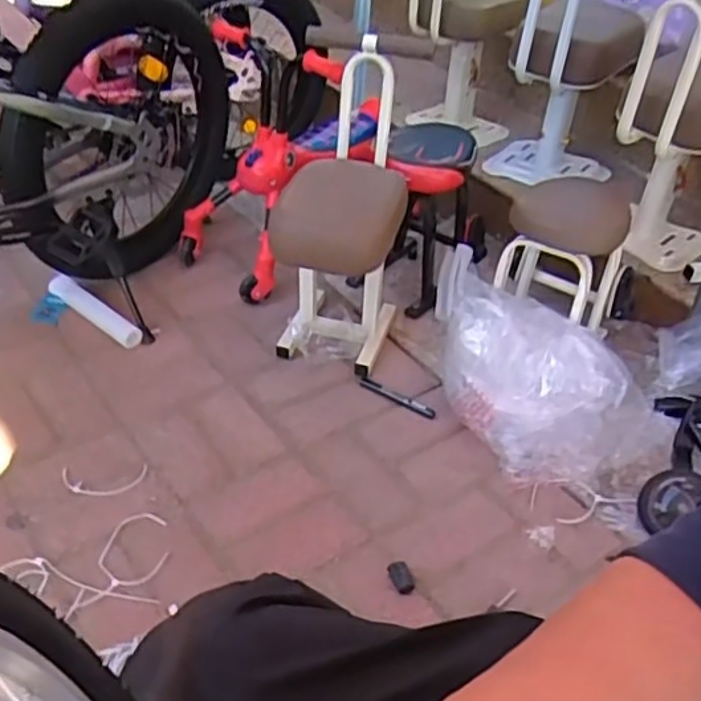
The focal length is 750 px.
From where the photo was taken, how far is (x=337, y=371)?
51.88 inches

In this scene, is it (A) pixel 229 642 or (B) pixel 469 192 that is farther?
(B) pixel 469 192

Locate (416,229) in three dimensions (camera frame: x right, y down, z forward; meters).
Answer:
(0.135, -0.244, 1.602)

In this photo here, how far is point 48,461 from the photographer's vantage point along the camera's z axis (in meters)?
1.099

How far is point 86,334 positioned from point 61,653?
3.370 ft

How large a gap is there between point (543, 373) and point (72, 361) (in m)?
0.790

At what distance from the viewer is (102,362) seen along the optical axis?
1.286m

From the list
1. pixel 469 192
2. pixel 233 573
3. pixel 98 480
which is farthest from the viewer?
pixel 469 192

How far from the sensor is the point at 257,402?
4.087 ft

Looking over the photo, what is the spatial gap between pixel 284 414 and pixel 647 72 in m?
0.744

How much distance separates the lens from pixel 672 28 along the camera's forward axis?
4.925ft

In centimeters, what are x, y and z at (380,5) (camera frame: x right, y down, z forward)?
(7.8, -92.7, 216.4)

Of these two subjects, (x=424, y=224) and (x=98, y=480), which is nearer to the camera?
(x=98, y=480)

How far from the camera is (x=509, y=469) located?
109.3cm

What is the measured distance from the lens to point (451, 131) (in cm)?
144.7

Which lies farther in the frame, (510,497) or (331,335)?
(331,335)

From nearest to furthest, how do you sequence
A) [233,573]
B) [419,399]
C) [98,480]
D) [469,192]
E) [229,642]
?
[229,642] < [233,573] < [98,480] < [419,399] < [469,192]

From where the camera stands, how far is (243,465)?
1.152 meters

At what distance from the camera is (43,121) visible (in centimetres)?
118.3

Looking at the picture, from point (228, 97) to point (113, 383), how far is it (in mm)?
724

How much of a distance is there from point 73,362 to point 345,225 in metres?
0.524

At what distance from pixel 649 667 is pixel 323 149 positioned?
1328 millimetres

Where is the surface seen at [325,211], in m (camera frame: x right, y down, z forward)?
(-0.041, -0.215, 1.211)
